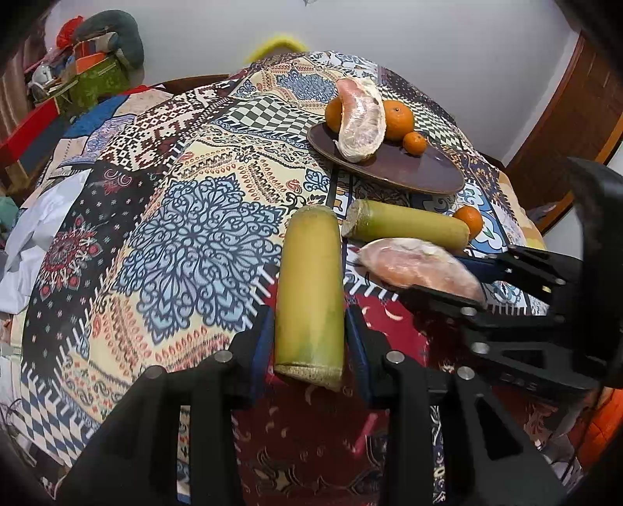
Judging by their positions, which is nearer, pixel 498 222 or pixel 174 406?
pixel 174 406

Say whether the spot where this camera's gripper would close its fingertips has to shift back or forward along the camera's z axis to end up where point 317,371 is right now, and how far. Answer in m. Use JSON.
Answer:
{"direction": "back", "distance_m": 0.034}

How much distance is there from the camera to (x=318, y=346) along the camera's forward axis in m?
0.103

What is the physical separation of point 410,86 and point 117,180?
69.6cm

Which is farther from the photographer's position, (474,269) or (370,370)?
(474,269)

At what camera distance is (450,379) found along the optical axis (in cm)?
6.2

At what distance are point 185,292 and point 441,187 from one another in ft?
0.845

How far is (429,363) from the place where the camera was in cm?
12.8

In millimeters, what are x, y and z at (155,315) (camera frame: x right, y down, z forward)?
(-91, 37, 115)

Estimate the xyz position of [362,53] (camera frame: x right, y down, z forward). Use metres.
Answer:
(0.295, -1.160, 1.024)

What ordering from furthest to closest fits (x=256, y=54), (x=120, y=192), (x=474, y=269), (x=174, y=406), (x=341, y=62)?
(x=256, y=54)
(x=341, y=62)
(x=120, y=192)
(x=474, y=269)
(x=174, y=406)

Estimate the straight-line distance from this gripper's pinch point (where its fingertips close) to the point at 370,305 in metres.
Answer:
0.043

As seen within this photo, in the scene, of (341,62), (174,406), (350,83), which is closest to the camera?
(174,406)

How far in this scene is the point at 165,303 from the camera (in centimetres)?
11.9

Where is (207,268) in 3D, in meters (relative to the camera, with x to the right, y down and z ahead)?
(-0.063, 0.011, 0.135)

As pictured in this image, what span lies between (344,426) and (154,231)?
0.170 metres

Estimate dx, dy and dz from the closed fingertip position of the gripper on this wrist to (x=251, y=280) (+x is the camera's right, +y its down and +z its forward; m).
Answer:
(-0.037, -0.017, 0.013)

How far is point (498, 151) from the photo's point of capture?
1.613 m

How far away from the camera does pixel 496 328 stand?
91 millimetres

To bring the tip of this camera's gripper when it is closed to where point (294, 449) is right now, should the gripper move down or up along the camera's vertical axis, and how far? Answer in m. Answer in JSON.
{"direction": "down", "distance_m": 0.062}

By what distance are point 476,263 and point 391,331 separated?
3.22 inches

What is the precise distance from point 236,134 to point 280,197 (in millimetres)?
105

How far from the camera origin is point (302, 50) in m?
1.003

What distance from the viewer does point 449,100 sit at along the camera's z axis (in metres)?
1.256

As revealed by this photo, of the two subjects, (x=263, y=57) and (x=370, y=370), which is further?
(x=263, y=57)

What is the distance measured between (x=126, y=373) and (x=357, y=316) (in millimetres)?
136

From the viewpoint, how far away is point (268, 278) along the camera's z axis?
0.149m
